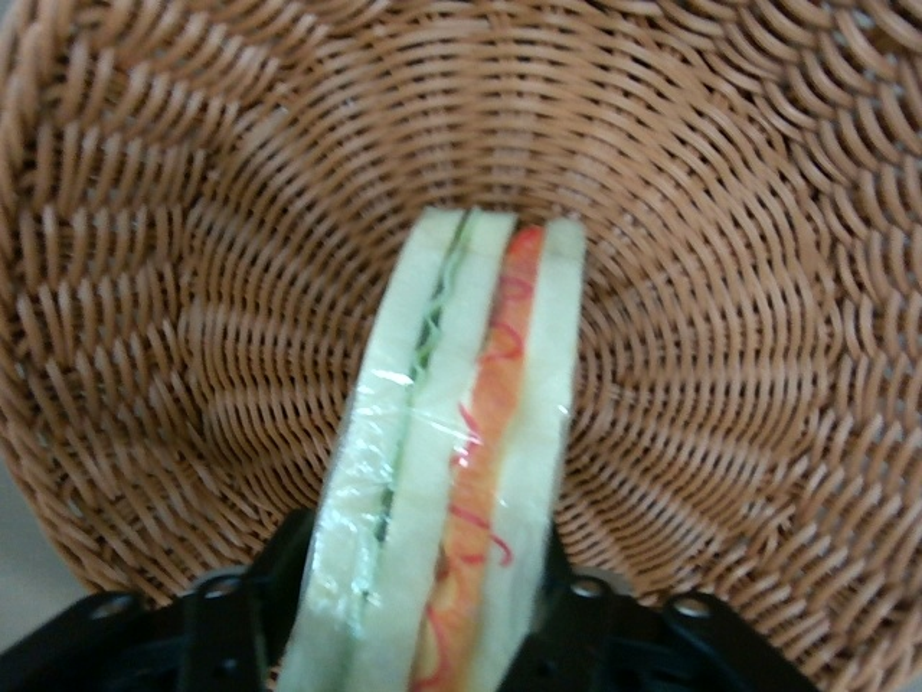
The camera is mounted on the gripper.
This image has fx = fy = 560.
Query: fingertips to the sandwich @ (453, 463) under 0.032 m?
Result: No.
